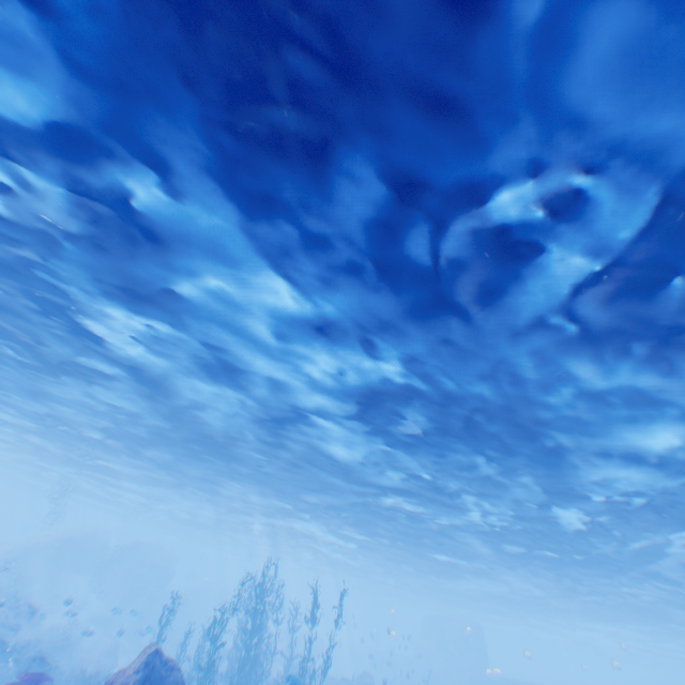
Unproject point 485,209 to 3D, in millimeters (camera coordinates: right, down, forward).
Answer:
(2746, -2561, 6582)

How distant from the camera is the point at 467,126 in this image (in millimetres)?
5648

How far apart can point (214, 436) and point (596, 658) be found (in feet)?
280

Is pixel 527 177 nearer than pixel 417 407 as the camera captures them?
Yes

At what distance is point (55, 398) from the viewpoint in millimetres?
19844

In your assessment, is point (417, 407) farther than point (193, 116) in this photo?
Yes

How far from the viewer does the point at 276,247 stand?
833 cm

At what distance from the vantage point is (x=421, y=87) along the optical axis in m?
5.39

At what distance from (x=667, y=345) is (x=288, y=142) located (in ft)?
31.4

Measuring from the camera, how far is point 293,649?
132ft

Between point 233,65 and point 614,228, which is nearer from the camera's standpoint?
point 233,65

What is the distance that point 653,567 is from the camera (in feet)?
64.2

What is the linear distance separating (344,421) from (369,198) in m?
9.65

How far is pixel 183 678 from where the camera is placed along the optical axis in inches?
380

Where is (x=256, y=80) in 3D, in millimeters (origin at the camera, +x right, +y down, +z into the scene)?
(-1459, -4432, 5801)

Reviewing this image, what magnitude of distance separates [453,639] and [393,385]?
159ft

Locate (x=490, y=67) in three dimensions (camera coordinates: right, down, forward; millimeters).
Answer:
(2183, -4042, 5043)

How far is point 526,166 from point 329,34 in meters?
3.79

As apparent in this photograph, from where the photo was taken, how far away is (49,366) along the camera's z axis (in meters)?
16.6

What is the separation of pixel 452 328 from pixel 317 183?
4.93m

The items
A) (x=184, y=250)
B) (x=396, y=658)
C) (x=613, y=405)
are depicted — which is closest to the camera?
(x=184, y=250)

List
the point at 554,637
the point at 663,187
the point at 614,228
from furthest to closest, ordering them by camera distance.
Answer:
the point at 554,637, the point at 614,228, the point at 663,187

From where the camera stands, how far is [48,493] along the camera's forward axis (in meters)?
53.1
